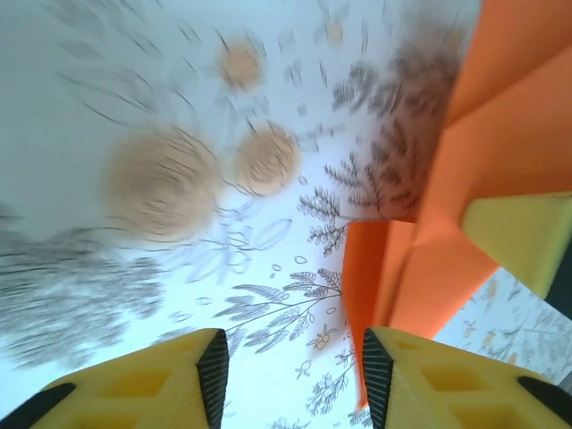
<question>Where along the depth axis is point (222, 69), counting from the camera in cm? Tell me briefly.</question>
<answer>The camera is 12.7 cm from point (222, 69).</answer>
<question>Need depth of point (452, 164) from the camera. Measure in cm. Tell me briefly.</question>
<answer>Somewhere near 13.4 cm.</answer>
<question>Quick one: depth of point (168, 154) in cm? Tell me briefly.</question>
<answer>It's roughly 12.2 cm from the lens.</answer>
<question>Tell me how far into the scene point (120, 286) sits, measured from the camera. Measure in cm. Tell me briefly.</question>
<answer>About 12.1 cm from the camera.</answer>
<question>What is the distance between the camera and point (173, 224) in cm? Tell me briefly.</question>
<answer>12.7 cm.</answer>
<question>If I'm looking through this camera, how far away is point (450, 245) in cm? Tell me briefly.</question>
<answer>Approximately 14.6 cm.</answer>
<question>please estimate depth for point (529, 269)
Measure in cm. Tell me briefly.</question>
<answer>Its depth is about 11.6 cm.</answer>
